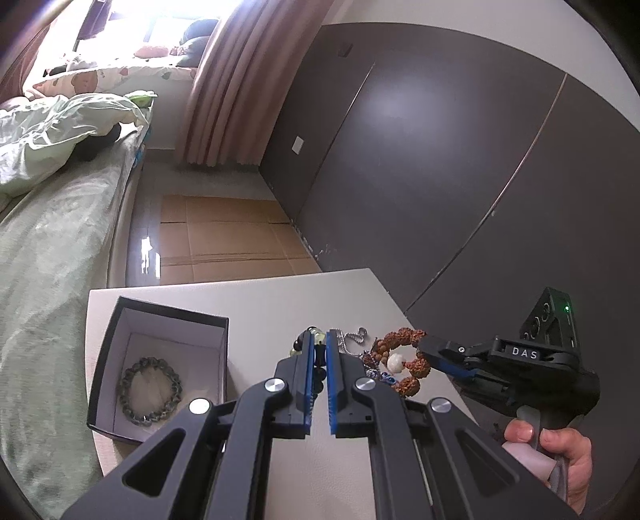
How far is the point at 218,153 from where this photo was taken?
132.2 centimetres

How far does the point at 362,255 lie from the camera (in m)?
0.946

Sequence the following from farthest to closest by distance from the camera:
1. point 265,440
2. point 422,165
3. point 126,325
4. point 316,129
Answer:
point 316,129, point 422,165, point 126,325, point 265,440

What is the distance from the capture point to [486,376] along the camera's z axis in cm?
18.1

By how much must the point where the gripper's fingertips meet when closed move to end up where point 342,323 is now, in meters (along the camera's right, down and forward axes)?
(0.031, 0.033, 0.206)

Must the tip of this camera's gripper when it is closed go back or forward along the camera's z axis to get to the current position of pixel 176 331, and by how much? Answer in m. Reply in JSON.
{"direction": "forward", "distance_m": 0.070}

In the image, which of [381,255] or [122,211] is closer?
[122,211]

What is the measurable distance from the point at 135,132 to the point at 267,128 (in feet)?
3.292

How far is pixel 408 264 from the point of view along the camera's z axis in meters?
0.783

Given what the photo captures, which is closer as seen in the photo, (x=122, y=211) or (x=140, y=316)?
(x=140, y=316)

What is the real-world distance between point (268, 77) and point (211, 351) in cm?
155.6

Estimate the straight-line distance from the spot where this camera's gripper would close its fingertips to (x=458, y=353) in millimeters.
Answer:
129

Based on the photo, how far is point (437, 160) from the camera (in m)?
0.651

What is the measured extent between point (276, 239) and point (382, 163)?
620 mm

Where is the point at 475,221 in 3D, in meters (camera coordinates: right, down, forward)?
(0.439, -0.150, 0.584)

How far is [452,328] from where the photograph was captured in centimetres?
66.2

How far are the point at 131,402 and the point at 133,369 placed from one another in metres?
0.033

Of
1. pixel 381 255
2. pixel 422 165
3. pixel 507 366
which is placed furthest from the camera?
pixel 381 255

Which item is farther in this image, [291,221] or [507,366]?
[291,221]

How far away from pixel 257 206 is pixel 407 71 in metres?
1.044

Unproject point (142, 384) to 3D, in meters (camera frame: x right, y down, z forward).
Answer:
(-0.163, 0.101, 0.166)

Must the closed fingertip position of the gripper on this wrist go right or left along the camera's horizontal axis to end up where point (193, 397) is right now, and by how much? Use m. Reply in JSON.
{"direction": "left", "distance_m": 0.116}

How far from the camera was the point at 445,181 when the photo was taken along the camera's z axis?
25.34 inches

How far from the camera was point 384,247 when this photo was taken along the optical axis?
0.859 m

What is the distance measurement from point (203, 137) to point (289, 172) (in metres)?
0.593

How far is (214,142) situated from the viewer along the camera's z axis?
1250mm

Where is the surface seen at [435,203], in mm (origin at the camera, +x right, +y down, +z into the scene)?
(357, -221, 681)
